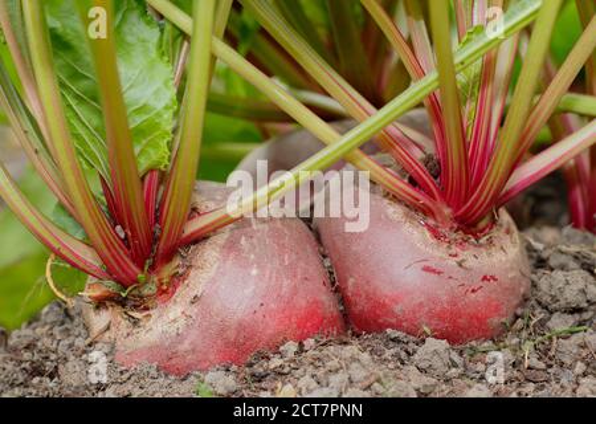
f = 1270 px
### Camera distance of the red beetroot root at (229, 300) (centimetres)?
48.4

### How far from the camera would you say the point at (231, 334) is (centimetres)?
48.2

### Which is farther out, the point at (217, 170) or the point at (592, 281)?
point at (217, 170)

